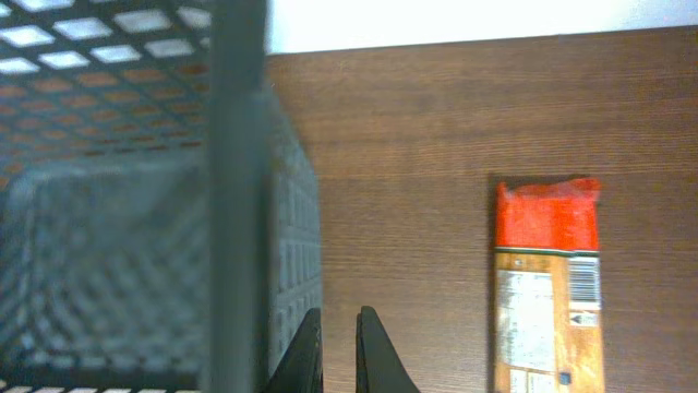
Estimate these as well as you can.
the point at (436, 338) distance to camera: 0.34 meters
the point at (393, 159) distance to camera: 0.37 meters
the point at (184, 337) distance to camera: 0.35 meters
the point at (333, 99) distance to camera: 0.39 meters
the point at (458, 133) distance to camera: 0.37 meters
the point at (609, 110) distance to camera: 0.35 meters
